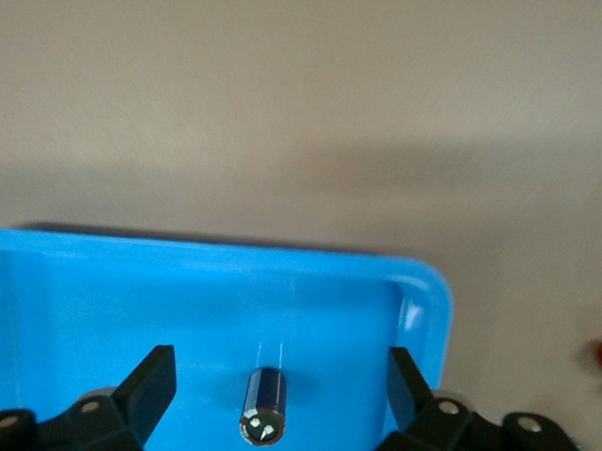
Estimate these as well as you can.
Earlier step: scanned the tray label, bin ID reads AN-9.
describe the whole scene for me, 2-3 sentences A bright blue tray with rounded corners sits on a plain beige-grey surface. A small dark cylindrical capacitor with two thin leads is in the tray, between two black gripper fingers. A bit of something red is just visible at the right edge.
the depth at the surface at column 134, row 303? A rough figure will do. 26 cm
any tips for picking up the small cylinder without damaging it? Grip the body gently, avoid bending the leads
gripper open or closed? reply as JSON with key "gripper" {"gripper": "open"}
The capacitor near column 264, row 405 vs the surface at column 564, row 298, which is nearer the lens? the capacitor near column 264, row 405
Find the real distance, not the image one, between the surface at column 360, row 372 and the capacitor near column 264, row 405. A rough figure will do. 8 cm
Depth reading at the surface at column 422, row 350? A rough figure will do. 25 cm
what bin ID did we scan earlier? AN-9
